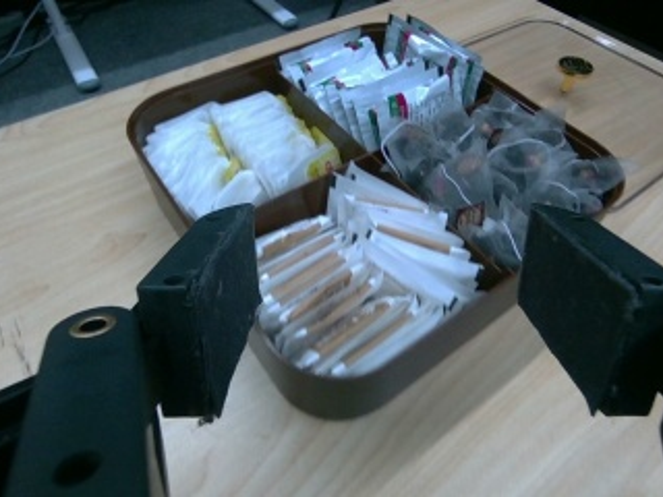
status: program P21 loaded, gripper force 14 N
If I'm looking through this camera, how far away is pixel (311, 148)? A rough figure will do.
0.34 meters
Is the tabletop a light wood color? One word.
Yes
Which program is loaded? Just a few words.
program P21
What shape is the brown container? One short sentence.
It's a rectangular box with rounded corners.
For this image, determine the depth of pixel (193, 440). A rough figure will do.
0.24 meters
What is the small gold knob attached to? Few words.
the clear lid on the table
